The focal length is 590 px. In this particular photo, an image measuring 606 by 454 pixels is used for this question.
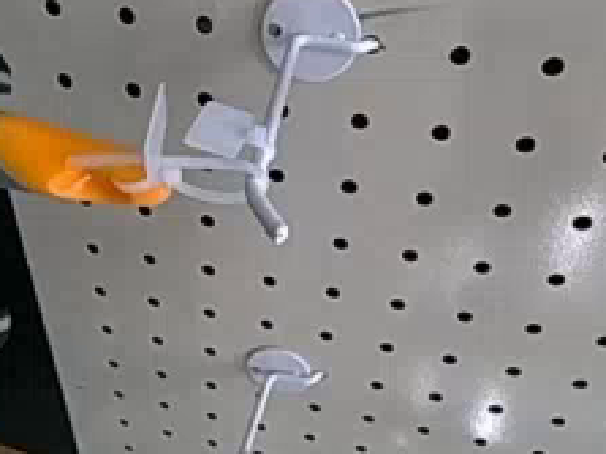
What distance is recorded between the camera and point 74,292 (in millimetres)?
301

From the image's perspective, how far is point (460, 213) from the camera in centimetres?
23.3

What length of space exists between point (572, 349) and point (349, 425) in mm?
124

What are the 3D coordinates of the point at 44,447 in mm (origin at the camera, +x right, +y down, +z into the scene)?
(-207, 176, 460)

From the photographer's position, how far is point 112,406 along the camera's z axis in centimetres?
36.2

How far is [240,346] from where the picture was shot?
30.4cm

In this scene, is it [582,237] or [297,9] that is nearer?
[297,9]

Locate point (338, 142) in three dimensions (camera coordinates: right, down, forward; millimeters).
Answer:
(13, -32, 222)

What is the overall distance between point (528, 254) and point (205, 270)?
0.459ft

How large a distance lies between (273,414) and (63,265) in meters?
0.142

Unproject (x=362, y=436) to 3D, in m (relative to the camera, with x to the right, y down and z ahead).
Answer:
(0.032, 0.115, 0.333)

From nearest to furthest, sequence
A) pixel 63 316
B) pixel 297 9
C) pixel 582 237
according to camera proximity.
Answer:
pixel 297 9, pixel 582 237, pixel 63 316

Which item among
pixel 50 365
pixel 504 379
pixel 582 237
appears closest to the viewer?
pixel 582 237

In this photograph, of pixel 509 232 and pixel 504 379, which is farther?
pixel 504 379

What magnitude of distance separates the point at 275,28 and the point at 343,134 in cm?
4.6

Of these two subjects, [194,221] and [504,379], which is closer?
[194,221]

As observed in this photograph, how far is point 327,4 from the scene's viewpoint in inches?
7.41

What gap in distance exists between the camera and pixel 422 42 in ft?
0.637

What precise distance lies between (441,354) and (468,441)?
6.8 cm

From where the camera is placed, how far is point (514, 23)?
18.6 cm

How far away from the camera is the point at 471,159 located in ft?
0.715

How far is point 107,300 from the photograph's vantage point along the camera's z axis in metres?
0.300

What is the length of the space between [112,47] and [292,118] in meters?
0.072
